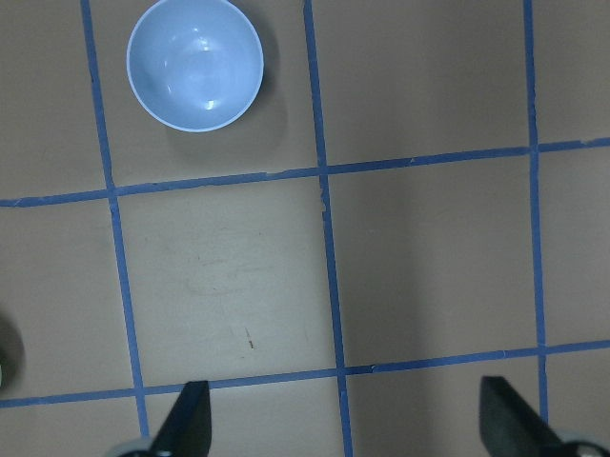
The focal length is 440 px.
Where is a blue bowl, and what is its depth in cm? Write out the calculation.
Position in the image: (193, 49)
Endpoints: (127, 66), (263, 66)
Apparent span = 263 − 127 = 136 px
Actual span ≈ 13.5 cm
Distance from the camera = focal length × actual span ÷ apparent span = 440 × 13.5 ÷ 136 = 43.7 cm
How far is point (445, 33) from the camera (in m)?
0.49
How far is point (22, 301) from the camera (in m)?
0.52
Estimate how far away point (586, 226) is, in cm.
51.5
